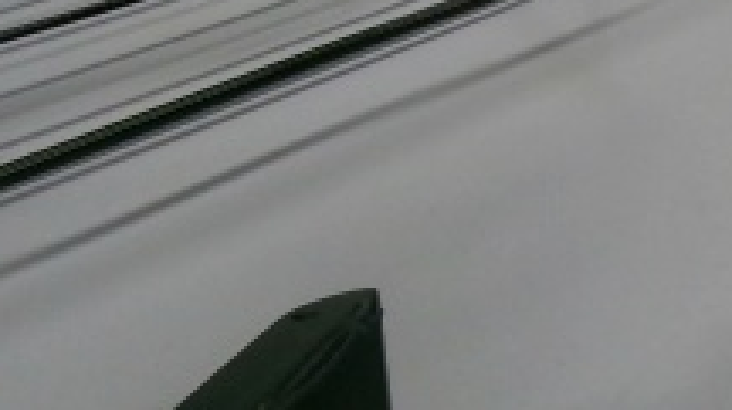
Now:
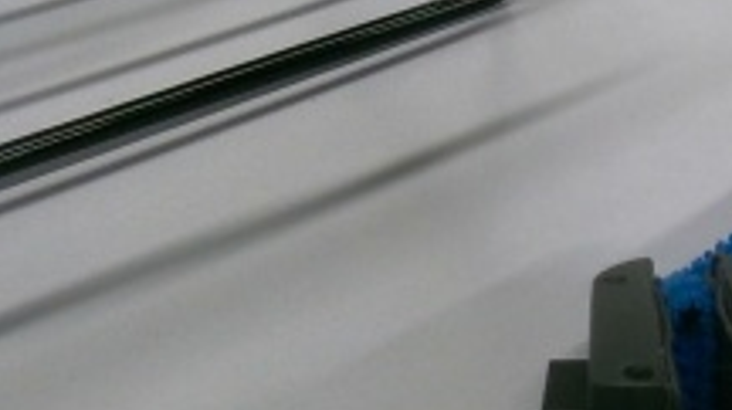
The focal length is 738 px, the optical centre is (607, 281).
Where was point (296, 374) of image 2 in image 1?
[505, 143]
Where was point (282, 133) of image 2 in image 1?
[472, 37]
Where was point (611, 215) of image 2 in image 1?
[674, 62]
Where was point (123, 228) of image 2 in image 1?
[392, 84]
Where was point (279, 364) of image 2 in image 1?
[494, 139]
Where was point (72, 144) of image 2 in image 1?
[355, 48]
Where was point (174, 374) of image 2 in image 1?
[437, 146]
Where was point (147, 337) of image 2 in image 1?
[417, 131]
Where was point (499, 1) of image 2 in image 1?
out of view
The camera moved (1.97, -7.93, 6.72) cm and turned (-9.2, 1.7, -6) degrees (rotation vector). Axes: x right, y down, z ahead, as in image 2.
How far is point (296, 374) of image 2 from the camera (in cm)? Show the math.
Same point in image 1: (505, 143)
Lens distortion: small
Without the rotation = (505, 143) rotated by (9.2, -1.7, 6) degrees = (500, 3)
Disparity in y = 3 - 374 = -371 px
Pixels from centre = 3 - 281 = -278 px
Depth = (focal length * move down - pixels from centre * move ahead) / disparity = (738 * (-7.93) - (-278) * 6.72) / (-371) = (-5852.34 - (-1868.16)) / (-371) = -3984.18 / (-371) = 10.7 cm
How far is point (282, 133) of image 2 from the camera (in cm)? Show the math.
Same point in image 1: (472, 37)
Lens distortion: small
Without the rotation = (472, 37) rotated by (9.2, -1.7, 6) degrees = (474, -120)
Disparity in y = -120 - 133 = -253 px
Pixels from centre = -120 - 281 = -401 px
Depth = (focal length * move down - pixels from centre * move ahead) / disparity = (738 * (-7.93) - (-401) * 6.72) / (-253) = (-5852.34 - (-2694.72)) / (-253) = -3157.62 / (-253) = 12.5 cm
